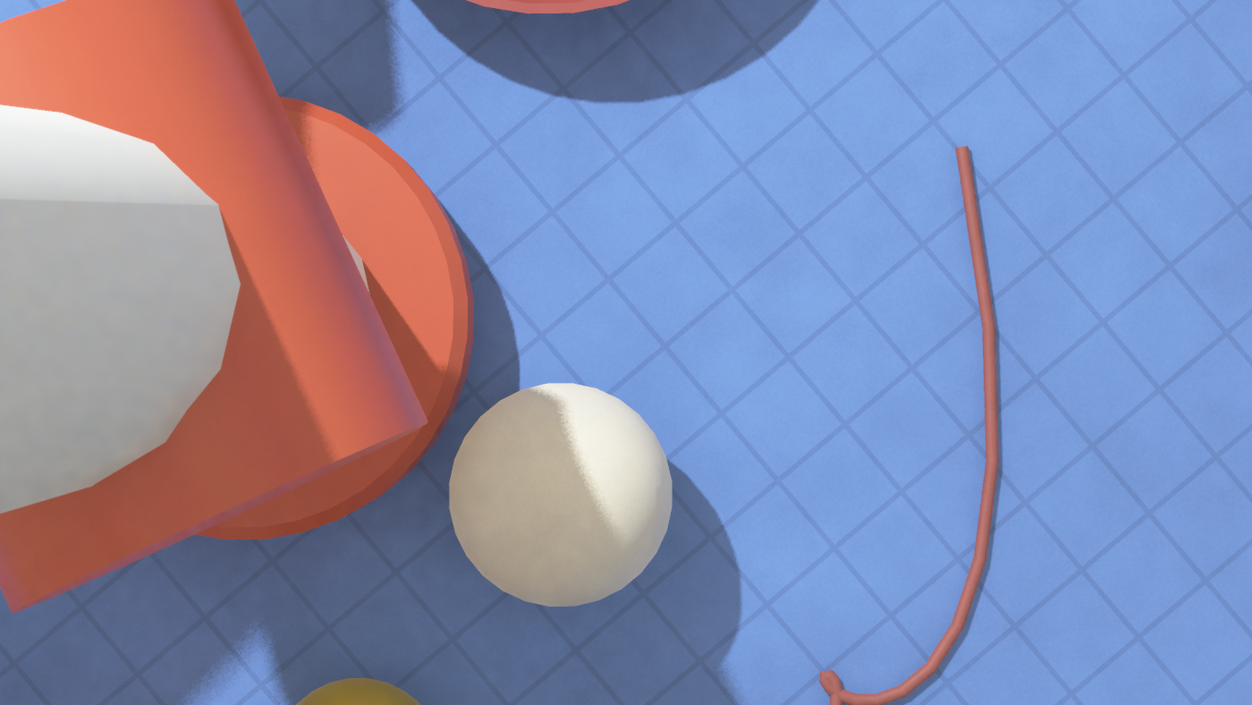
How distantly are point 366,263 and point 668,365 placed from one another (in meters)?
0.102

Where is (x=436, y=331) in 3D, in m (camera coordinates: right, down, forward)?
(-0.056, -0.006, 0.682)

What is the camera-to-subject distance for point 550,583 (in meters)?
0.660

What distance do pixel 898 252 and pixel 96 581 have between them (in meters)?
0.272

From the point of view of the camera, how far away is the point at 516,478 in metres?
0.652

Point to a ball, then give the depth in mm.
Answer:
(560, 495), 649 mm

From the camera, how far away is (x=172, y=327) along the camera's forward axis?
440 millimetres

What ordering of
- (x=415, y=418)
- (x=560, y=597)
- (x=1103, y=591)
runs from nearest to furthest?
(x=415, y=418) < (x=560, y=597) < (x=1103, y=591)

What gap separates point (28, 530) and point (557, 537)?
0.666ft

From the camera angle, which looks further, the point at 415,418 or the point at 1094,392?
the point at 1094,392

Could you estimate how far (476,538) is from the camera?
26.09 inches

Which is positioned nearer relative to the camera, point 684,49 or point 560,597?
point 560,597

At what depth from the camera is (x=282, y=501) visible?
0.681m

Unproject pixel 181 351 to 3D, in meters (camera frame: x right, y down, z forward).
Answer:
(-0.087, 0.000, 0.448)

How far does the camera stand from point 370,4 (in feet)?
2.355

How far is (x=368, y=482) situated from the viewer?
0.681m

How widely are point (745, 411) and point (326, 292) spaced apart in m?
0.245

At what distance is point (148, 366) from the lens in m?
0.430
